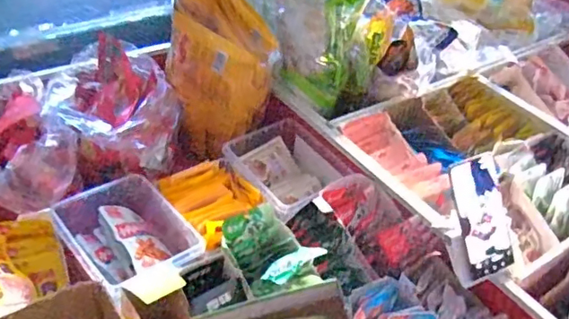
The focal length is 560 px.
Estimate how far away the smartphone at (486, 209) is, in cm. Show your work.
Opposite edges: (470, 160), (496, 272)
True size parallel to the image plane ≈ 15.5 cm
Apparent size = √((496 - 470)² + (272 - 160)²) = 115 px
Depth = focal length × true size / apparent size = 560 × 15.5 / 115 = 75.5 cm
